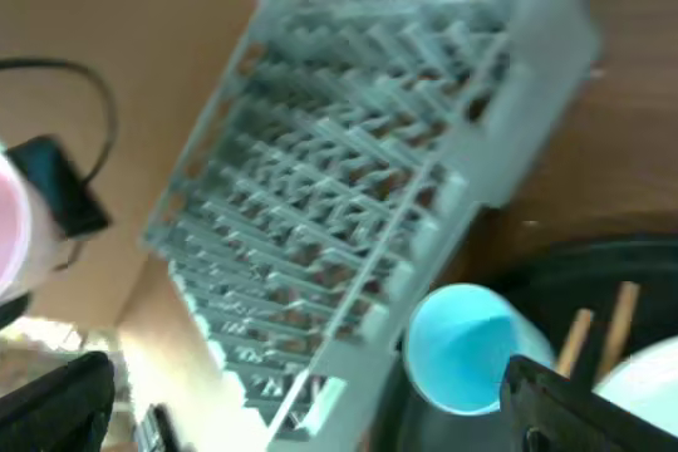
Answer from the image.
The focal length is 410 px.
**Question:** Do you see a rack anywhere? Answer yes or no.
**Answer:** yes

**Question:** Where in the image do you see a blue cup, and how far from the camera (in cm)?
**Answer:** (467, 345), 30.3 centimeters

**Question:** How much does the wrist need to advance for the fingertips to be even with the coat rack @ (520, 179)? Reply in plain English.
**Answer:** The camera can't see the coat rack from here.

